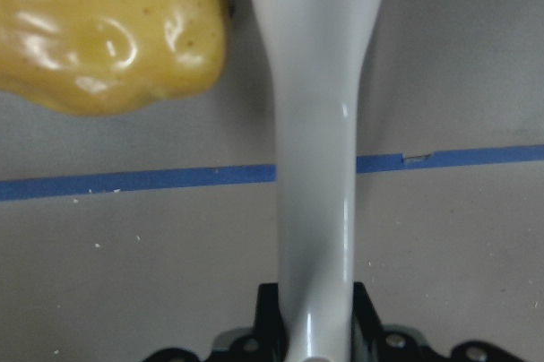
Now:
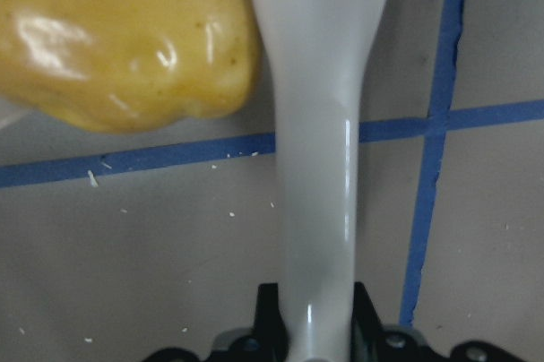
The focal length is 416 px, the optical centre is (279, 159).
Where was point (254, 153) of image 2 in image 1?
[117, 190]
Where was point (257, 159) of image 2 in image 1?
[120, 196]
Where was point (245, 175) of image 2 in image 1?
[109, 209]
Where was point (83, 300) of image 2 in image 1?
out of view
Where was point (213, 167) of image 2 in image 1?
[76, 201]
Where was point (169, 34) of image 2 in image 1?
moved
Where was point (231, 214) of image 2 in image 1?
[98, 245]
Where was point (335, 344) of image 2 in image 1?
moved
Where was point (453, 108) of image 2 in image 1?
hidden
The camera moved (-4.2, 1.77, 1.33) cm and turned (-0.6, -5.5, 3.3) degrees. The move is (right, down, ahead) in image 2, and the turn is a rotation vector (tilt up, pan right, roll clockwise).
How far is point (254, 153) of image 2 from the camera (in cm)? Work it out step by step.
In image 1: (117, 190)
Lens distortion: small
Without the rotation = (117, 190) rotated by (0.6, 5.5, -3.3) degrees = (163, 193)
Shift in x = 163 - 254 = -91 px
Pixels from centre = 163 - 279 = -116 px
Depth = (focal length × move right - pixels from centre × move ahead) / shift = (416 × (-4.2) - (-116) × 1.33) / (-91) = (-1747.2 - (-154.28)) / (-91) = -1592.92 / (-91) = 17.5 cm
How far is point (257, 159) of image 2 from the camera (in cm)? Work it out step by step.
In image 1: (120, 196)
Lens distortion: small
Without the rotation = (120, 196) rotated by (0.6, 5.5, -3.3) degrees = (167, 198)
Shift in x = 167 - 257 = -90 px
Pixels from centre = 167 - 279 = -112 px
Depth = (focal length × move right - pixels from centre × move ahead) / shift = (416 × (-4.2) - (-112) × 1.33) / (-90) = (-1747.2 - (-148.96)) / (-90) = -1598.24 / (-90) = 17.8 cm
